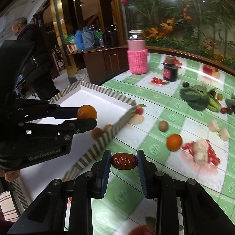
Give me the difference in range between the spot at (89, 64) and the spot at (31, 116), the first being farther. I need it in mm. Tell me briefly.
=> It's 1367mm deeper.
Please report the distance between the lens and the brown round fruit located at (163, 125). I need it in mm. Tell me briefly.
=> Around 208mm.
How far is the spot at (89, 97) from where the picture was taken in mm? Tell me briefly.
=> Depth: 329mm.
